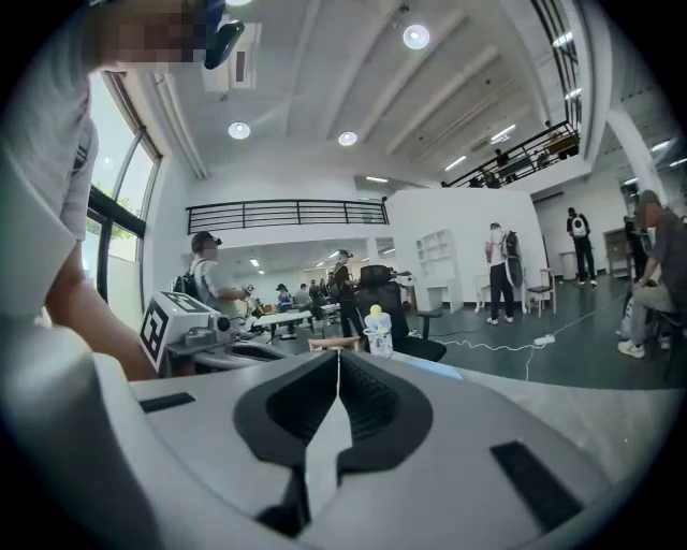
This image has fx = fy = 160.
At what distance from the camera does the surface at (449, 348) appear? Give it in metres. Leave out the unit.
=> 1.76
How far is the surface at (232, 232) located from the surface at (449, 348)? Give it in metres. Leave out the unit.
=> 4.83
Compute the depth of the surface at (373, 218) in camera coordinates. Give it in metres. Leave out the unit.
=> 5.15
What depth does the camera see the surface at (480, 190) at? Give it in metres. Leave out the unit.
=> 2.51
